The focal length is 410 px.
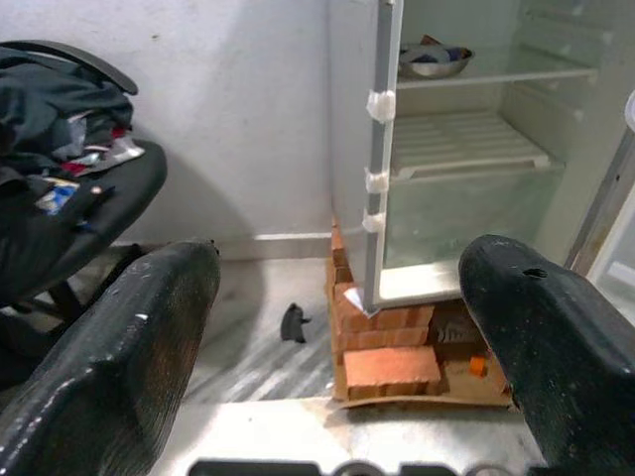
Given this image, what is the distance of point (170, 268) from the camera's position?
0.251 feet

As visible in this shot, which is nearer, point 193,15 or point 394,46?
point 394,46

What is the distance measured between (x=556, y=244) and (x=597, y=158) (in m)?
0.208

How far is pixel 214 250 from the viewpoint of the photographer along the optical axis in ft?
0.335

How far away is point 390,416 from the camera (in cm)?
90.7

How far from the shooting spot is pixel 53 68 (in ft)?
2.697

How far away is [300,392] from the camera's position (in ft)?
3.145

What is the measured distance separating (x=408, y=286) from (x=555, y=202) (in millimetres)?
356

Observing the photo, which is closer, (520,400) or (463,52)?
(520,400)

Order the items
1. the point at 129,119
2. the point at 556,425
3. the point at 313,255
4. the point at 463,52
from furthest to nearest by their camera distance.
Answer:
the point at 313,255 > the point at 129,119 > the point at 463,52 > the point at 556,425

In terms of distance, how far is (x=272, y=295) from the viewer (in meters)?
1.207

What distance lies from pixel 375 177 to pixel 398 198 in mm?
162

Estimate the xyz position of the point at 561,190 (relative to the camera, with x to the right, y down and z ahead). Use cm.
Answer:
(50.1, -9.9, 82.5)

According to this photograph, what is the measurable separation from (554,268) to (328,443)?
2.956 feet

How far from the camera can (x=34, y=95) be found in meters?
0.748

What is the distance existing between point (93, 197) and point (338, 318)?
576 millimetres

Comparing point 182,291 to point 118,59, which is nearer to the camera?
point 182,291

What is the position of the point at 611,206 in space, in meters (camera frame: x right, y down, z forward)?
(0.538, -0.059, 0.732)

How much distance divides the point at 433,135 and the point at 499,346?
2.863 ft

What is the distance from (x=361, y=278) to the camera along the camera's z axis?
851 mm

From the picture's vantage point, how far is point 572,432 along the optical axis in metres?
0.064

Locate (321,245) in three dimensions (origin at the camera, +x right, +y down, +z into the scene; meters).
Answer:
(0.011, 0.022, 1.302)

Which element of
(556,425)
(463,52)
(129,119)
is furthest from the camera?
(129,119)
